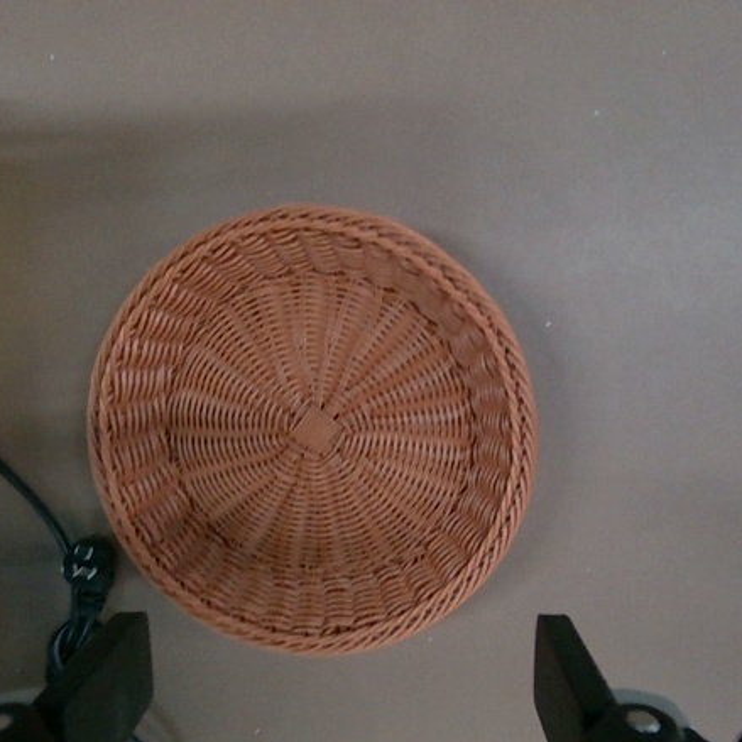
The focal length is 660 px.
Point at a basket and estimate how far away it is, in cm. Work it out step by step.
Position in the image: (311, 406)
Edge pixels: (311, 207), (311, 653)
Span in the image = 653 - 207 = 446 px
Physical span ≈ 29.1 cm
Distance = focal length · physical span / span in the image = 660 · 29.1 / 446 = 43.1 cm
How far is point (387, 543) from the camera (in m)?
0.471
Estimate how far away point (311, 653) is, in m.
0.447
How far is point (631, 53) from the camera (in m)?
0.424
